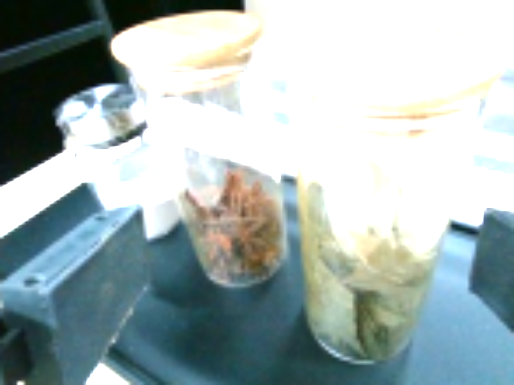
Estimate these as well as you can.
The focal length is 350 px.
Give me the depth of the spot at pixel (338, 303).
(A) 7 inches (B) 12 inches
A

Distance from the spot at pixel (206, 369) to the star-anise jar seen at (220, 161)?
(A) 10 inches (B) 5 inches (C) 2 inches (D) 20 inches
B

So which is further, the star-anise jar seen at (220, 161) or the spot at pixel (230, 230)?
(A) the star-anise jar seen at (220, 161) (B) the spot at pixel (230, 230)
B

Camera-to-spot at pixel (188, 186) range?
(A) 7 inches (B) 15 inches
A

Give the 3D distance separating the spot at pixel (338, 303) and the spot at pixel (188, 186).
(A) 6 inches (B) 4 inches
B

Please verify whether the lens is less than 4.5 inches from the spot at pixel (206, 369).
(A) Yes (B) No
B

